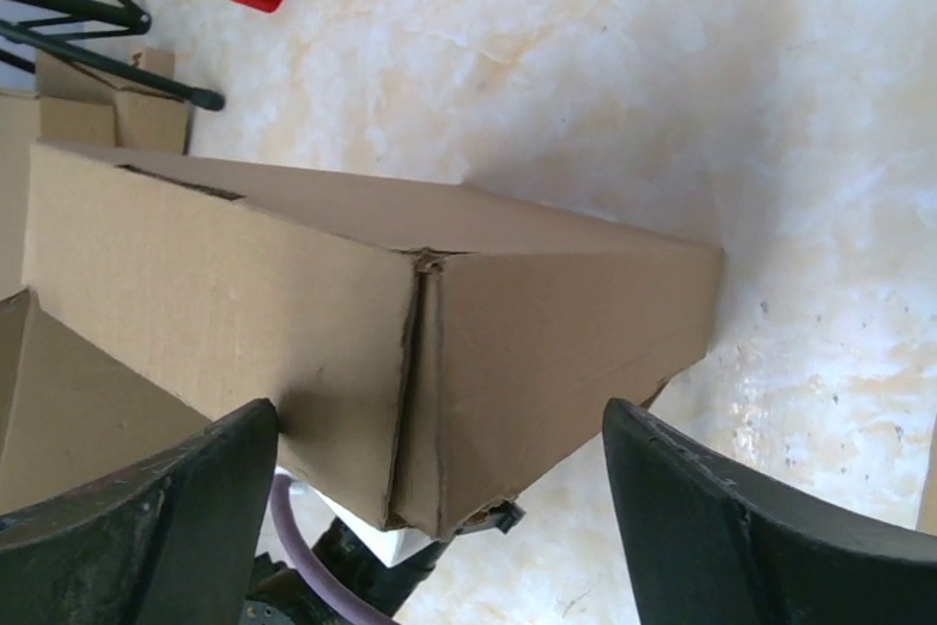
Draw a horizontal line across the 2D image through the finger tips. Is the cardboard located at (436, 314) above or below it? above
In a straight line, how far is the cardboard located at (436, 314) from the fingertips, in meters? 0.039m
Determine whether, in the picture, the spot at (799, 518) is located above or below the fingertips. below
